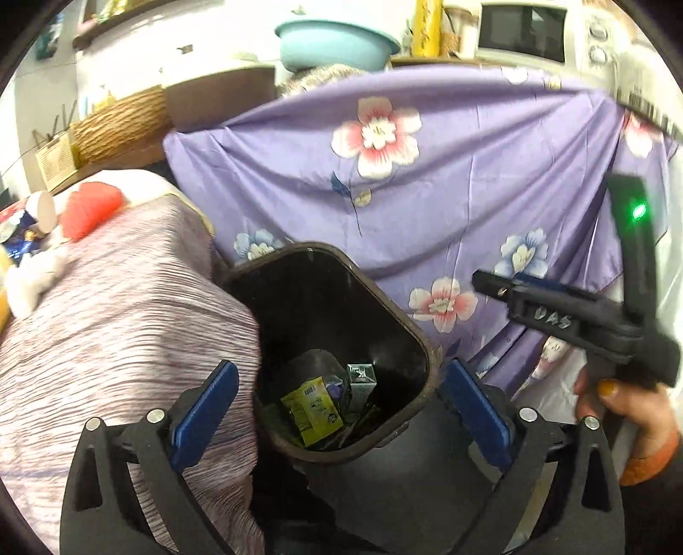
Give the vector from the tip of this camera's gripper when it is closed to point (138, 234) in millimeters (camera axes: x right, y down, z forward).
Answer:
(-164, -77, 31)

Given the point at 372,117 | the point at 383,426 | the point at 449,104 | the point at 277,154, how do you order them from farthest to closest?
the point at 277,154 > the point at 372,117 > the point at 449,104 > the point at 383,426

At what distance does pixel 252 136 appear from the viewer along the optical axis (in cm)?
43.1

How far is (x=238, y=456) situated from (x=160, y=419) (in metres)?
0.117

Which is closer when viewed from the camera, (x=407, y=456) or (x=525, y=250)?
(x=525, y=250)

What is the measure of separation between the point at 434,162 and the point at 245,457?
1.546 ft

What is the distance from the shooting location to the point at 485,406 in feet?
0.238

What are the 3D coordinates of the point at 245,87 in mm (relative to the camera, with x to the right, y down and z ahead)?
(-194, -396, 383)

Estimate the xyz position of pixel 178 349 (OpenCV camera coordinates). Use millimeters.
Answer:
(-89, 34, 118)

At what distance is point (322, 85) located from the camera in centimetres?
34.1

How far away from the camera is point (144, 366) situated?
0.094 meters

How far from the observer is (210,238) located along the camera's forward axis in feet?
0.885

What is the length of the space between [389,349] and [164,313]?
0.309 m

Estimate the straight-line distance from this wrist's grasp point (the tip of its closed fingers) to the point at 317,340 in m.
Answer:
0.459

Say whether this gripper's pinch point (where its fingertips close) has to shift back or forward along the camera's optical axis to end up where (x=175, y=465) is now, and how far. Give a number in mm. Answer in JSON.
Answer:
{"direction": "back", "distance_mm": 81}

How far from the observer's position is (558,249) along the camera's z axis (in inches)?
12.57

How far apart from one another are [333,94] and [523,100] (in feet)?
1.043

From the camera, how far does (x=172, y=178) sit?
0.446 meters

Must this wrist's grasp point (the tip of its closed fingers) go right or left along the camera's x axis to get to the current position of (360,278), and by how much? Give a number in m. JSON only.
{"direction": "right", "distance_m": 0.025}

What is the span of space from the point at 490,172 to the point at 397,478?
721mm

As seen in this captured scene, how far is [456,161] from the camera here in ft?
1.242

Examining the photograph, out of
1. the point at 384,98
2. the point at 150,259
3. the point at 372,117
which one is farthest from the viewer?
the point at 372,117

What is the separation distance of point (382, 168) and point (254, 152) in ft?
0.813

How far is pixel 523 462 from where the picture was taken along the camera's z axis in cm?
4.5

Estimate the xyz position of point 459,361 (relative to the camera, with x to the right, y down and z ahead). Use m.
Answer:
(0.049, 0.032, 0.100)

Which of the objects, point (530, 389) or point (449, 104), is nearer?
point (449, 104)

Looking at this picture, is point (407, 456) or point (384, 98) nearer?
point (384, 98)
